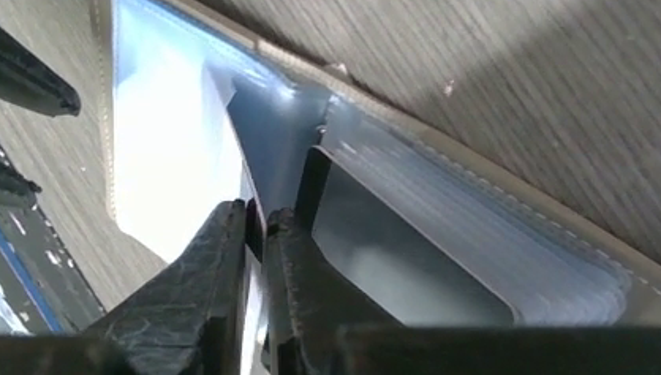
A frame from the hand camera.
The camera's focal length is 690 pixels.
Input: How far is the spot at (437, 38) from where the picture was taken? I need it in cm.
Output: It's 13.1 cm away.
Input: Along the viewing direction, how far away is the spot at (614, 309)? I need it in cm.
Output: Roughly 12.6 cm.
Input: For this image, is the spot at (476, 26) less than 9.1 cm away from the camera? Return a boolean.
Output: false
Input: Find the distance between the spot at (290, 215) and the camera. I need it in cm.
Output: Looks like 13.5 cm.
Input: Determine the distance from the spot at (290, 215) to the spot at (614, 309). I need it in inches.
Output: ~2.4 in
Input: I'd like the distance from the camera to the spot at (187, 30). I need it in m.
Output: Looks like 0.164 m.
